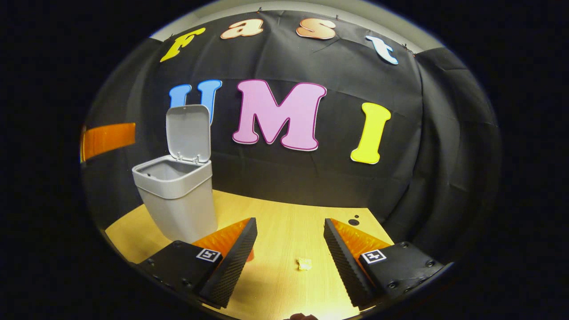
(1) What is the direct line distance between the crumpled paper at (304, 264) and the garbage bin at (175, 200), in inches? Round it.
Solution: I'd say 17 inches.
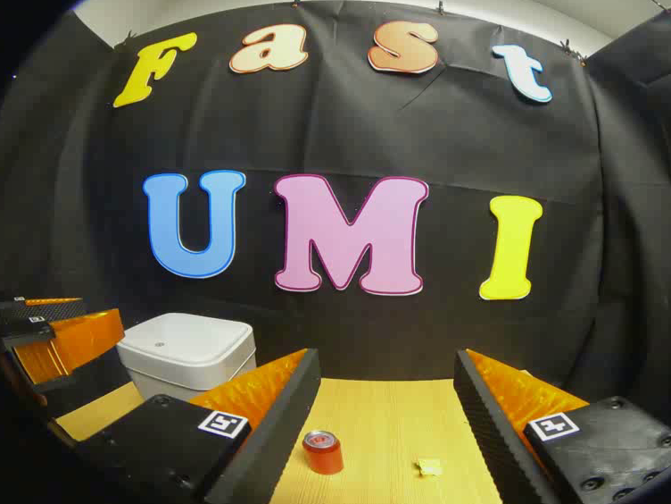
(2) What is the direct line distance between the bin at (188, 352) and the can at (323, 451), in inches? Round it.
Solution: I'd say 11 inches.
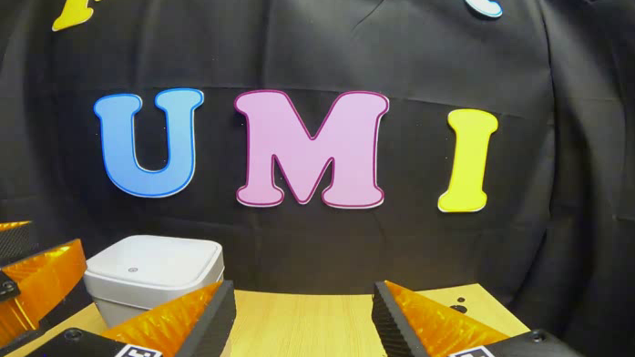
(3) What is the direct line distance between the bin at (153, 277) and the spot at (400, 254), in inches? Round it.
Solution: I'd say 25 inches.
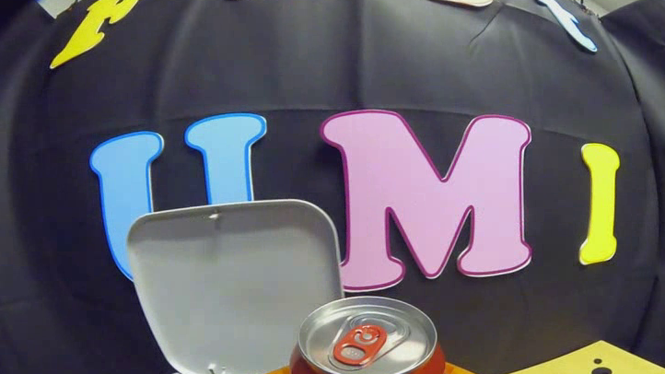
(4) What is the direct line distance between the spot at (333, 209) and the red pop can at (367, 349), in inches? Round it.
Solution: I'd say 14 inches.
